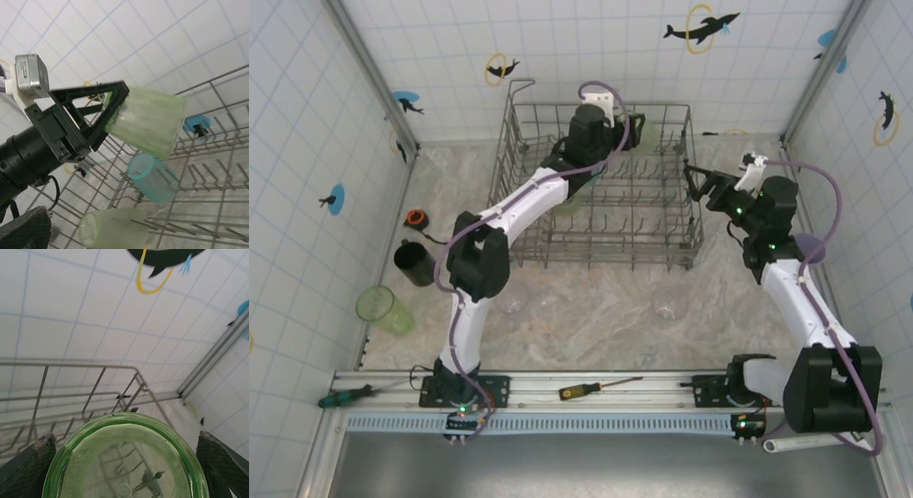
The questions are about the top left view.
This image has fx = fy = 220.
Straight-line range from the fingertips to the teal cup at (x=153, y=179): 31 cm.
